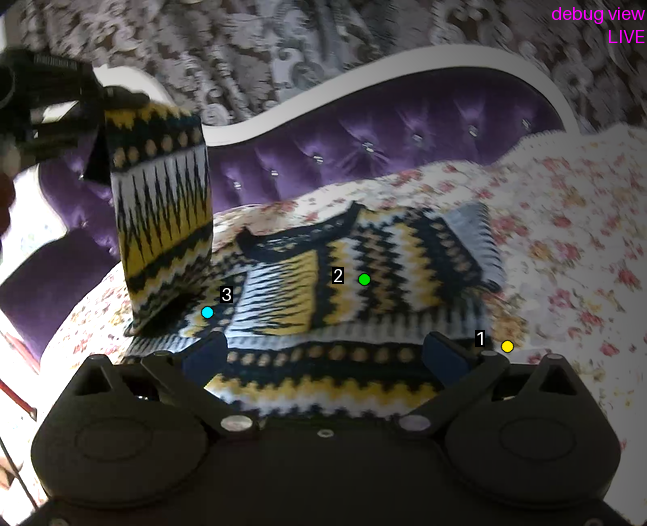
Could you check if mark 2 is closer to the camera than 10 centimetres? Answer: no
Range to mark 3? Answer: roughly 29.8 centimetres
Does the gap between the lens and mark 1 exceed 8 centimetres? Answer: yes
